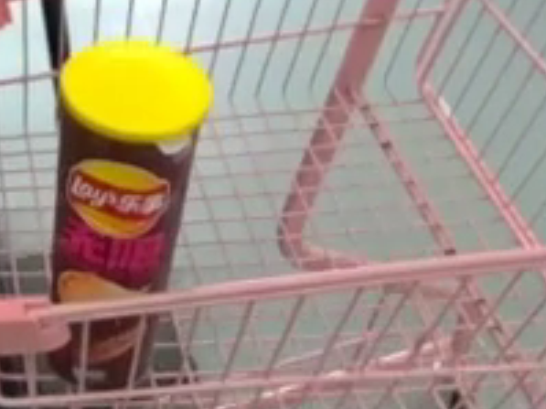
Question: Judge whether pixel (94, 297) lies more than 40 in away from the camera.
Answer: nope

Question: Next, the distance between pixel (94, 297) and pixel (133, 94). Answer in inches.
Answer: 4.8 in

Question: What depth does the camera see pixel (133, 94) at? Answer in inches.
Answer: 15.7 in

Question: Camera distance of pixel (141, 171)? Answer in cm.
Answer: 40.3 cm

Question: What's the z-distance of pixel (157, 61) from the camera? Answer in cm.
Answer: 41.6 cm

